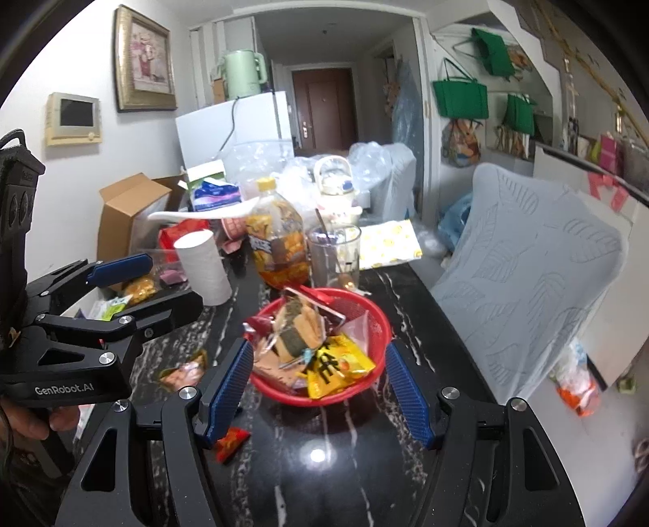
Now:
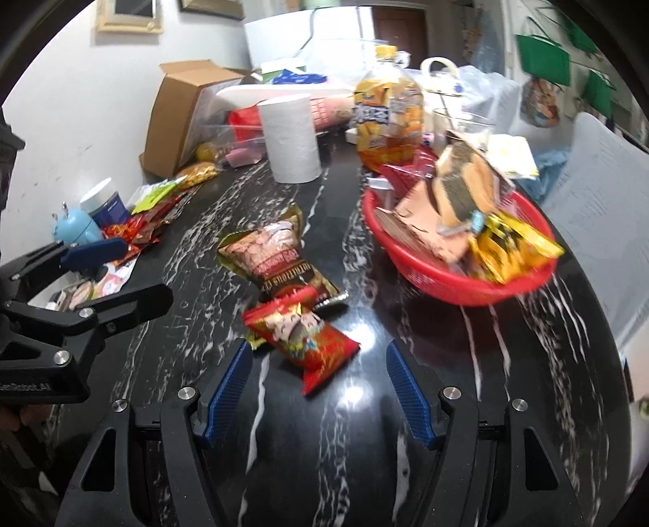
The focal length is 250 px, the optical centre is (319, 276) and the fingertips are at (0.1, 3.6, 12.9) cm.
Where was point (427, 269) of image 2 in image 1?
[273, 393]
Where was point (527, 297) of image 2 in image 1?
[382, 385]
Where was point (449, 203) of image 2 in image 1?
[285, 348]
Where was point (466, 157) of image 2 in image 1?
[296, 311]
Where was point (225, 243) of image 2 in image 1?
[162, 375]
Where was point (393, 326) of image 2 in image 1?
[271, 421]
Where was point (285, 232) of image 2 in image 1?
[195, 370]
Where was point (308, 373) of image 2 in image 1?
[218, 452]
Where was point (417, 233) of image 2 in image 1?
[264, 371]
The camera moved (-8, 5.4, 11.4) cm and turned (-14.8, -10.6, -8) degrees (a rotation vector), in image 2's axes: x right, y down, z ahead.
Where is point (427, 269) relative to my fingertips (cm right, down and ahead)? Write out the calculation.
Same point in image 1: (273, 393)
Lens distortion: too large to triangulate
Depth by eye ≈ 14.1 cm
Right of the camera ≈ 6.5 cm
Down from the camera ≈ -0.5 cm
Offset = (right, down, depth) − fingertips = (6.5, -0.5, 14.1) − (0.1, 3.6, 12.9) = (6.4, -4.1, 1.2) cm
Would closing now pinch that exact spot? no
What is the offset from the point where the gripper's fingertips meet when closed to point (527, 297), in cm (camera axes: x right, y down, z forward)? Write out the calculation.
Same point in image 1: (382, 385)
Lens distortion: too large to triangulate
Depth by eye ≈ 17.5 cm
Right of the camera ≈ 19.6 cm
Down from the camera ≈ 1.9 cm
Offset = (right, down, depth) − fingertips = (19.6, 1.9, 17.5) − (0.1, 3.6, 12.9) = (19.5, -1.7, 4.6) cm
Would closing now pinch that exact spot? no
